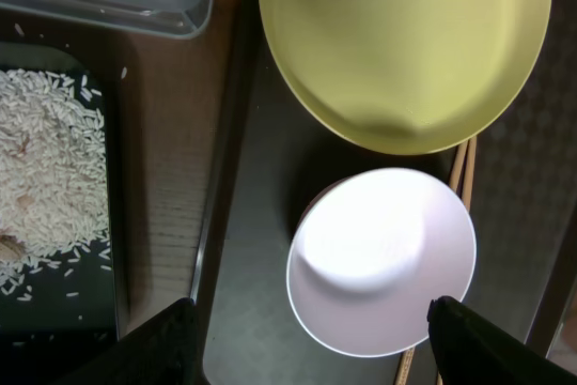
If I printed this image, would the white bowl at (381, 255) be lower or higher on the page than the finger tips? Higher.
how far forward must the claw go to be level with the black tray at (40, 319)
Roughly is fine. 88 millimeters.
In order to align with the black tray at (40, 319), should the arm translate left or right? Left.
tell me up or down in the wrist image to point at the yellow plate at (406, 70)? Up.
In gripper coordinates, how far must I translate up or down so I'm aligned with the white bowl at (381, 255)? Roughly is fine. 81 millimeters down.
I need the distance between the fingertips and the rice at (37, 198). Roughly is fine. 189 millimeters.
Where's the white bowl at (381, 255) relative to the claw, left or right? Right.
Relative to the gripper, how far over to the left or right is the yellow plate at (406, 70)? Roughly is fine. 63 millimeters right.
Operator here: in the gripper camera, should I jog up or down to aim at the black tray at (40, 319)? Down.
